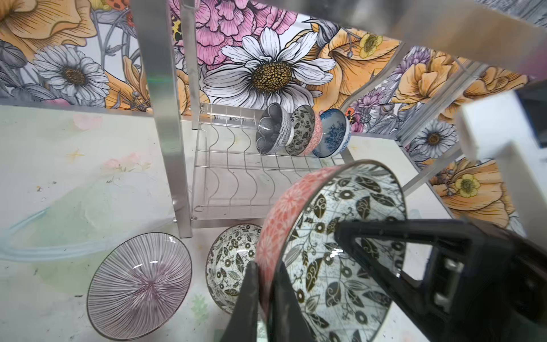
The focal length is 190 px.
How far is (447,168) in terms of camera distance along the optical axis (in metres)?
0.62

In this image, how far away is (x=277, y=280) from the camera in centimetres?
7.9

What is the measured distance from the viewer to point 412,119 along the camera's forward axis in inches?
27.53

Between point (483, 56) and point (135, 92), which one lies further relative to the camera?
point (135, 92)

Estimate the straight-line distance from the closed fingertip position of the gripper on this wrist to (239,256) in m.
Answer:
0.26

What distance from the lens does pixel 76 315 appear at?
0.823ft

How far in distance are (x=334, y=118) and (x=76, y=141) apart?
58.4 cm

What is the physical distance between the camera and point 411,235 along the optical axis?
0.12 metres

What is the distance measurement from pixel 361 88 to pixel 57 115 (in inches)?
27.19

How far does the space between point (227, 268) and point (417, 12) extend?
0.35 m

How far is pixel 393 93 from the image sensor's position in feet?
1.99

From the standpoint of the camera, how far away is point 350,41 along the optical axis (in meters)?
0.47

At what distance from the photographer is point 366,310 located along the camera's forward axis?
0.15m

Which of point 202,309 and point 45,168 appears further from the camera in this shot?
point 45,168

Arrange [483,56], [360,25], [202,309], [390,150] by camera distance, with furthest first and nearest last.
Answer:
[390,150] > [202,309] > [483,56] > [360,25]

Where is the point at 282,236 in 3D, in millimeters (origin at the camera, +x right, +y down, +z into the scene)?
(7, 29, 84)

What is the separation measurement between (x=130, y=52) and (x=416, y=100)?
0.82 meters

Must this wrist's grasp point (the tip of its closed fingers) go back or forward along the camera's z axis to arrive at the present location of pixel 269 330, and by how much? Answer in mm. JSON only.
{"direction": "back", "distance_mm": 20}

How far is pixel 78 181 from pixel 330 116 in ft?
1.81

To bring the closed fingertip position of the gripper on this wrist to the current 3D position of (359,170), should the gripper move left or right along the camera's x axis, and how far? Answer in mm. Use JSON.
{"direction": "right", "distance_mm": 60}

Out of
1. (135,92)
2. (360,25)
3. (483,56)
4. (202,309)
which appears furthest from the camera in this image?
(135,92)

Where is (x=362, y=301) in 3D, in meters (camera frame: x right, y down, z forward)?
(0.077, 0.103, 0.154)

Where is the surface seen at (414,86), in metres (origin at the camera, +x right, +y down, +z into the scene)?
(0.464, -0.229, 0.599)

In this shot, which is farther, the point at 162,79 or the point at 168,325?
the point at 168,325

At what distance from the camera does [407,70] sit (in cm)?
55.2

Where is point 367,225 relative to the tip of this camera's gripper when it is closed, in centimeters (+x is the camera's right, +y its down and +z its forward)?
(7.8, -0.8, 5.2)

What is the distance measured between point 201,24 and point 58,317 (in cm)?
49.6
